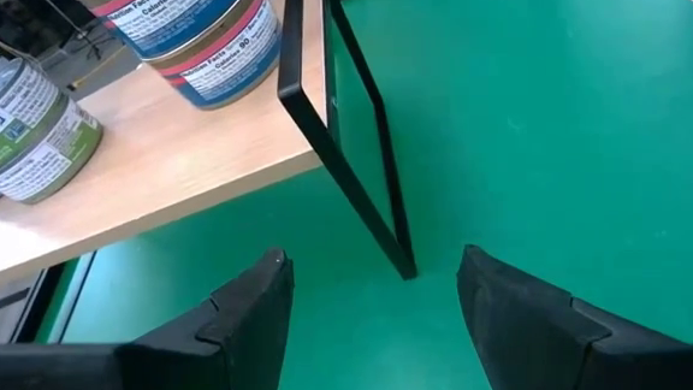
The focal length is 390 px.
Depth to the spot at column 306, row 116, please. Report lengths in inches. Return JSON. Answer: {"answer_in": 6.6}
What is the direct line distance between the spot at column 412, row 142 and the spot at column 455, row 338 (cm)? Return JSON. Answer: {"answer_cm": 18.8}
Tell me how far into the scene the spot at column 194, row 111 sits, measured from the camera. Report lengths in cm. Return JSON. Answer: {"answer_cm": 26.4}
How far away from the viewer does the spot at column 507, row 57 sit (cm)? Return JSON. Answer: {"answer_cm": 38.8}
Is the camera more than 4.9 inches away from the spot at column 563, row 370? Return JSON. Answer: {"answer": false}
